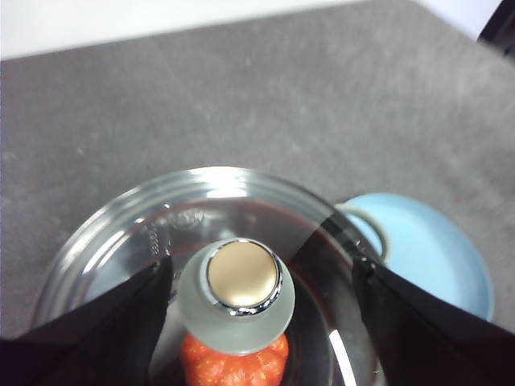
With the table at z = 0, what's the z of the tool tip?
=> I'd estimate 26.5 centimeters.
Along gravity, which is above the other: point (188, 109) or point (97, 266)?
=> It's point (97, 266).
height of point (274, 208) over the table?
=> It's 12.2 centimeters up.
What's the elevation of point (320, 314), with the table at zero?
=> Its height is 5.9 centimeters.
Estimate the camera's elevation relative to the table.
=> The camera is at 38.0 centimeters.
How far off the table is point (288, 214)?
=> It's 12.1 centimeters up.
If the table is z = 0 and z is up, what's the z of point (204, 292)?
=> It's 18.6 centimeters up.
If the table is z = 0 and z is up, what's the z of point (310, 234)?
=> It's 11.3 centimeters up.
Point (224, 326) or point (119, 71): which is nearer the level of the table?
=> Point (119, 71) is lower.
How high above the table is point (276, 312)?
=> Its height is 17.0 centimeters.
